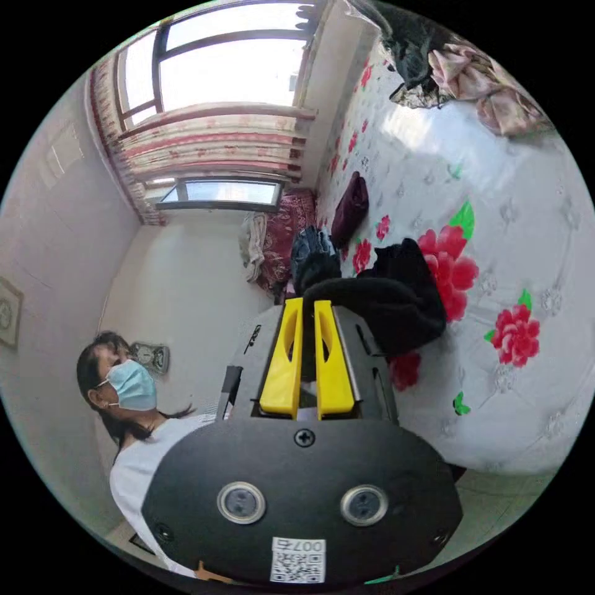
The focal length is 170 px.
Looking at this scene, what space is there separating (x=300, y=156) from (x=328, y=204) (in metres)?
0.706

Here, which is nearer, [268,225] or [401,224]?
[401,224]

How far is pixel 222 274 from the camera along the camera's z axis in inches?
73.88

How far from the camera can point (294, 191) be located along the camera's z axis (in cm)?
174.3

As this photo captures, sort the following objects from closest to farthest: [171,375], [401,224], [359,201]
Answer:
[401,224] → [359,201] → [171,375]

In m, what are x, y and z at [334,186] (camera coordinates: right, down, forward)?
(0.266, -0.836, 1.073)

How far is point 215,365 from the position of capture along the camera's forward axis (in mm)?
1544

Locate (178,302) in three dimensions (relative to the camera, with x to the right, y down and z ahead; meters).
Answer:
(-1.361, 0.003, 1.699)

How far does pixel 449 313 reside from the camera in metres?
0.230

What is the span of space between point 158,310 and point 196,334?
0.607m

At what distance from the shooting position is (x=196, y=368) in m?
1.506

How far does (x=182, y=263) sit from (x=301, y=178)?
172.2 cm

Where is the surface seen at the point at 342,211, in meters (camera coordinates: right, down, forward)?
(0.187, -0.382, 0.660)

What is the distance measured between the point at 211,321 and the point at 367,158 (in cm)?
185.1

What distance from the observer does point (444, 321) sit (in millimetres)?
226

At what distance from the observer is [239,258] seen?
1966 millimetres

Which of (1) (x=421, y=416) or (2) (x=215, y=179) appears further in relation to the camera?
(2) (x=215, y=179)

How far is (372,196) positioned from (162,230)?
2787 millimetres

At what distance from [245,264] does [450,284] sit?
1902mm

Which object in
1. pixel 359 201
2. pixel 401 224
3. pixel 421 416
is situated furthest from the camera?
pixel 359 201

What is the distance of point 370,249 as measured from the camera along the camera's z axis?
0.552 m

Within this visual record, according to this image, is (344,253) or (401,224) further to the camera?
(344,253)

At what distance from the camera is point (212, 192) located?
1.722m
